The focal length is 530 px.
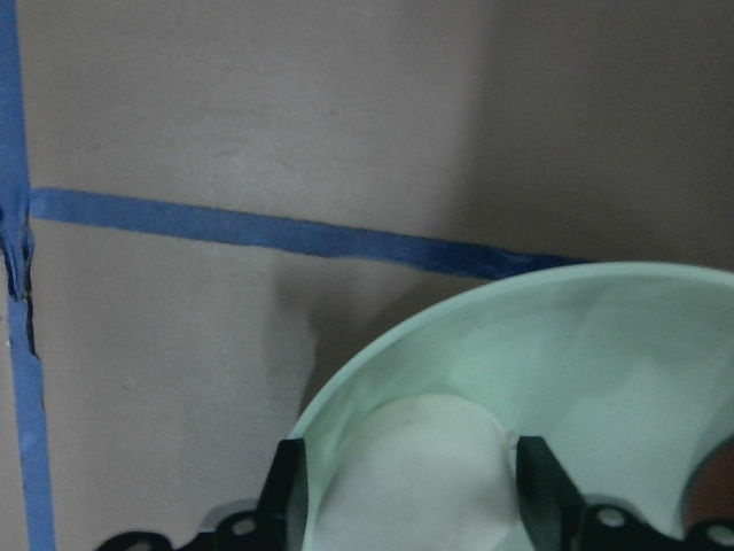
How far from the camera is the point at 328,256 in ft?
0.510

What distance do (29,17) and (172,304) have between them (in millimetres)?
84

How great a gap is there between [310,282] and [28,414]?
0.107 m

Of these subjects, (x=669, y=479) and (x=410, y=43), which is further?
(x=669, y=479)

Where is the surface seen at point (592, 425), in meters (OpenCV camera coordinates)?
(0.070, 0.046, 0.167)

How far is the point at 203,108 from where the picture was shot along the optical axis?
0.142m

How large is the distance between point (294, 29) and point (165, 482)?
0.497ft

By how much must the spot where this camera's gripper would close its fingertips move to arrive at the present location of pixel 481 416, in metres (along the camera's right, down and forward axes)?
(0.021, -0.016, 0.001)

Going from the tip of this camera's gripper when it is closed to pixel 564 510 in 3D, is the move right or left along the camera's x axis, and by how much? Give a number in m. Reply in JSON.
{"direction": "right", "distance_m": 0.030}

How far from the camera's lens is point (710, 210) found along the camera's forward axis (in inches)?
5.85

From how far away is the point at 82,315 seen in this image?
6.43 inches

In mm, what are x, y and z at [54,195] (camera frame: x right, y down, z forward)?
(-90, -23, 151)

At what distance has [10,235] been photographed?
15.5cm

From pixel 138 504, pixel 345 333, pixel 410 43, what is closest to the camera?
pixel 410 43

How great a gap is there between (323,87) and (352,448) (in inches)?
3.92

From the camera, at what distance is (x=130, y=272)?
0.158 meters

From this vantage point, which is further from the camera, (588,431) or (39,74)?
(588,431)

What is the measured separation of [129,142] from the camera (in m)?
0.146

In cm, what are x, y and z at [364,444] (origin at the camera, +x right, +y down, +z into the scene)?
(-0.2, 4.7, 15.0)

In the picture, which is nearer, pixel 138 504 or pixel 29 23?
pixel 29 23

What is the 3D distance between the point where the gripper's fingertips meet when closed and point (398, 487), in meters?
0.019

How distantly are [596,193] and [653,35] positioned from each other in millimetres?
41

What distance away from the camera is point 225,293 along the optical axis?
16.0 centimetres

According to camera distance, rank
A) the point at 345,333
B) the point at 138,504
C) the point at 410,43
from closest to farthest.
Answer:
the point at 410,43, the point at 345,333, the point at 138,504

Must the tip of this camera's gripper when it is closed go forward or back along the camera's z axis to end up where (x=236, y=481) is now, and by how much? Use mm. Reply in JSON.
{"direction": "forward", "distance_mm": 23}

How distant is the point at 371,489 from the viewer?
0.143 meters

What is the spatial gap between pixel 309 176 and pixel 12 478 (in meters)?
0.151
